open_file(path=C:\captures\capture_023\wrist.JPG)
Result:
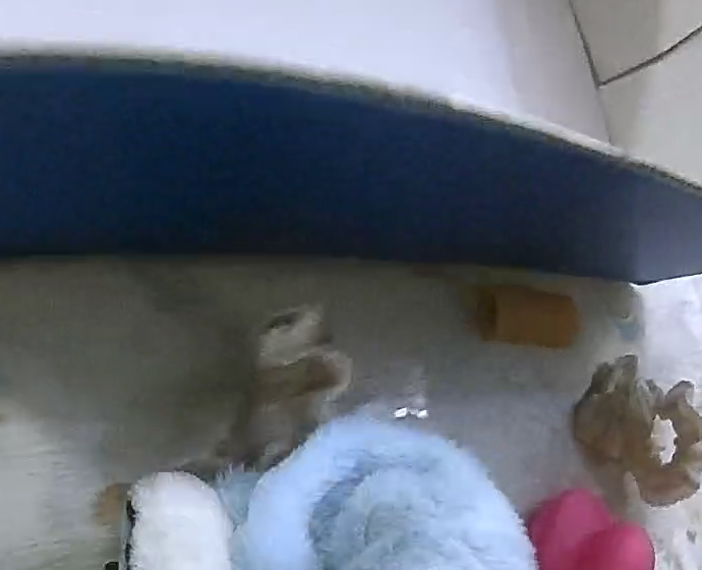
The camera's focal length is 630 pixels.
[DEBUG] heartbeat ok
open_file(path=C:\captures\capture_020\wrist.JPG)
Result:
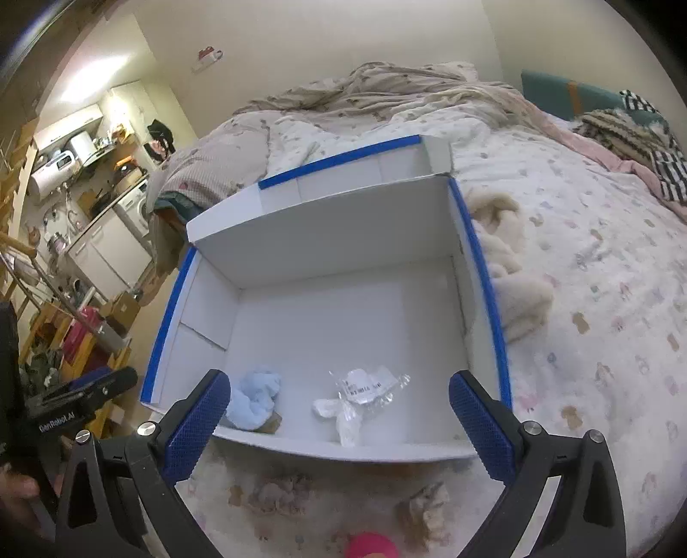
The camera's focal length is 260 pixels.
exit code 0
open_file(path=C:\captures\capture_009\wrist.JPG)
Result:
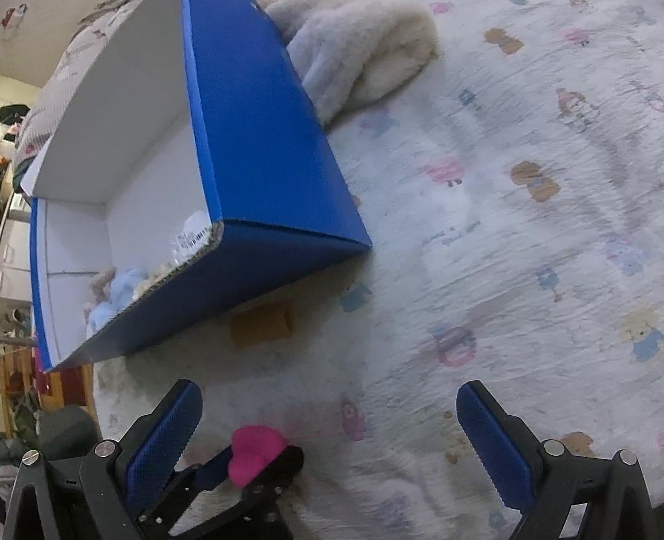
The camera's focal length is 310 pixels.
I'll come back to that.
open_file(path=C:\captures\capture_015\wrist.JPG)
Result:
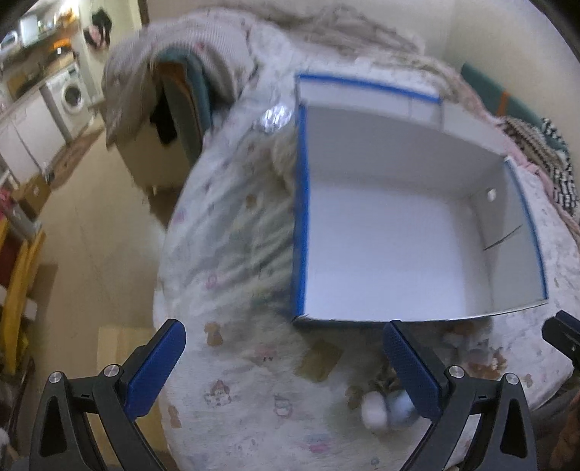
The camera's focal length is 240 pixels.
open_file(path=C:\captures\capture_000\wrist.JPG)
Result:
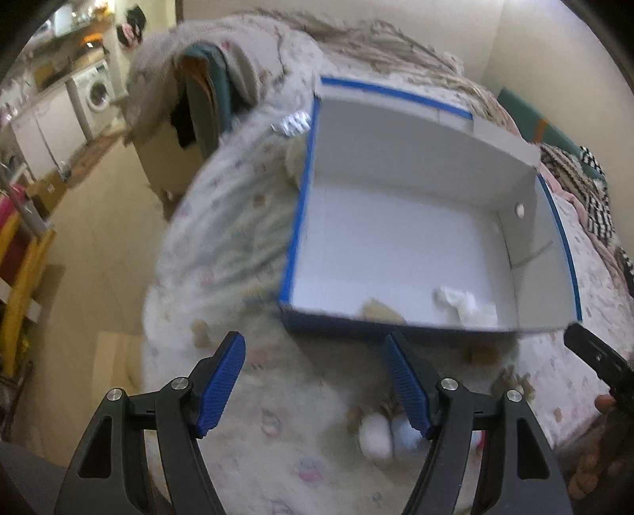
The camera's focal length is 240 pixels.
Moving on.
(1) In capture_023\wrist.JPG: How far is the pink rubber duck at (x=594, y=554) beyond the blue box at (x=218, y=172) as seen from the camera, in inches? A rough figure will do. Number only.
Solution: 3
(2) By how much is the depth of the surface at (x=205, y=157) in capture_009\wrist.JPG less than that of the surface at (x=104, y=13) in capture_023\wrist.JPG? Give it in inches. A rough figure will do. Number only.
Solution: 5
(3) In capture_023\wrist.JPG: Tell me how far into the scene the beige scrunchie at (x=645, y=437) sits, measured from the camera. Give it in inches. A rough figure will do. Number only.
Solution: 9
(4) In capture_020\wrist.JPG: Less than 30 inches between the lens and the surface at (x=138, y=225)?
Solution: No
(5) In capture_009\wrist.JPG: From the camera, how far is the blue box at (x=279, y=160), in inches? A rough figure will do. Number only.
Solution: 5
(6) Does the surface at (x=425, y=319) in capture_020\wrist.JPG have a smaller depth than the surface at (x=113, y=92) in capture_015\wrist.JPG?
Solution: Yes
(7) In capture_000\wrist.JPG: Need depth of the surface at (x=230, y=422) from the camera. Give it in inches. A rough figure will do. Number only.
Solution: 7
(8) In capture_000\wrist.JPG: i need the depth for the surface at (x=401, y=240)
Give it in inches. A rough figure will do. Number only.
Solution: 12
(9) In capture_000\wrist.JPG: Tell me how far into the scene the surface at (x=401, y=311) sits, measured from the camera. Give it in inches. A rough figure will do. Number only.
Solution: 10
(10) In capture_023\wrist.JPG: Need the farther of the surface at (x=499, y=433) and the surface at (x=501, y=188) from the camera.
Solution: surface at (x=499, y=433)
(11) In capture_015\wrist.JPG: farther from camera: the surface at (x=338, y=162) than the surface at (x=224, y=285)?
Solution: Yes
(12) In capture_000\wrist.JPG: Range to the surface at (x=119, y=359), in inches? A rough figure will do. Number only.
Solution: 19
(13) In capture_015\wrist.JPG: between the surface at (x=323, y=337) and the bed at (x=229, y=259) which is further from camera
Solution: bed at (x=229, y=259)
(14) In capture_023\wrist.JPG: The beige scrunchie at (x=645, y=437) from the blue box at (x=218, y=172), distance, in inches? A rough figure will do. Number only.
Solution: 8
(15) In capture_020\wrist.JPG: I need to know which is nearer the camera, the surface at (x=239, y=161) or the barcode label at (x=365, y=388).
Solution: barcode label at (x=365, y=388)
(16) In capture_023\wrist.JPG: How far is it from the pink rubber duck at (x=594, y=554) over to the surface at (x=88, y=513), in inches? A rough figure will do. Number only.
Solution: 7
